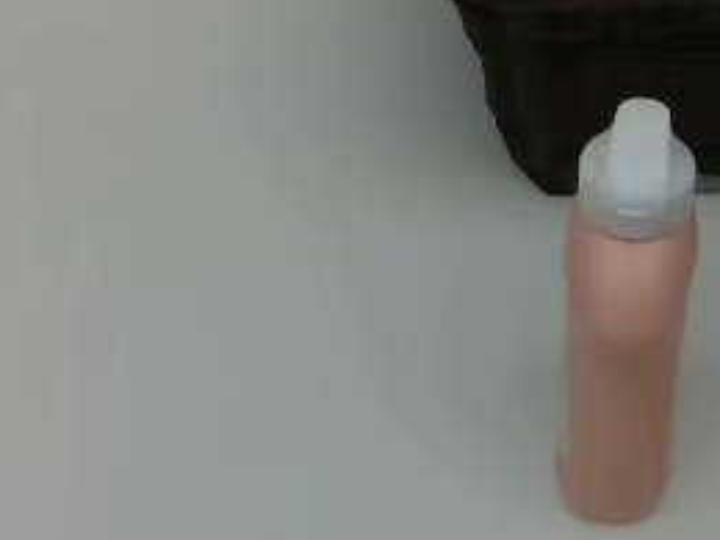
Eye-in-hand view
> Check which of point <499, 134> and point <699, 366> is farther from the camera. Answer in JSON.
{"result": "point <499, 134>"}
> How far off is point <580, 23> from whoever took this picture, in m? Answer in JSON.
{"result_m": 0.490}
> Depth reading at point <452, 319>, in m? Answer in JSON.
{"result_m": 0.521}
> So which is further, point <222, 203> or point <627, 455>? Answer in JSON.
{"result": "point <222, 203>"}
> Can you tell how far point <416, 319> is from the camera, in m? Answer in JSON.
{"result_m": 0.522}
